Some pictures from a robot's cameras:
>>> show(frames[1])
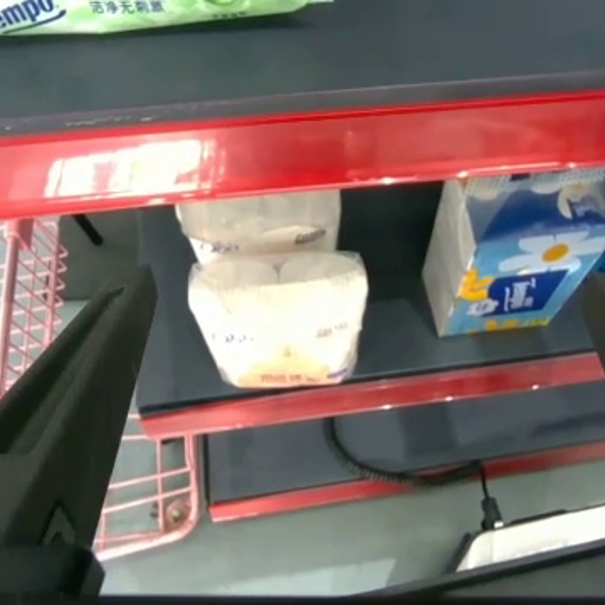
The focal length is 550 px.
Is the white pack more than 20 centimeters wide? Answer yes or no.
no
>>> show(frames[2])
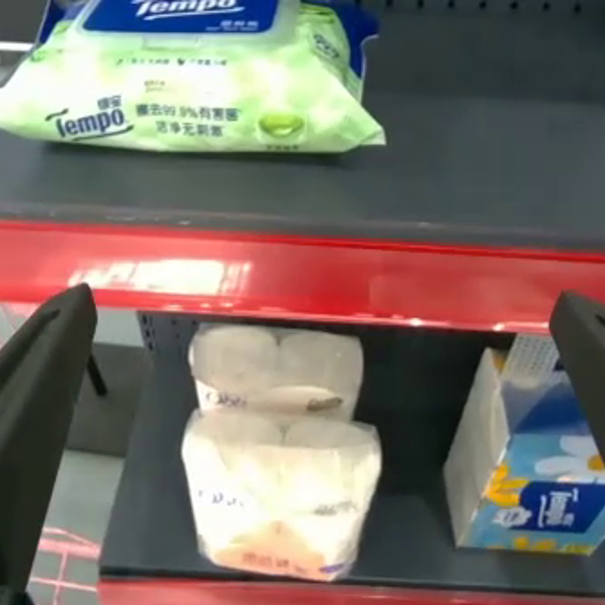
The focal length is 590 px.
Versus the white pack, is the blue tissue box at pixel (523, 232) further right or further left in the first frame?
right
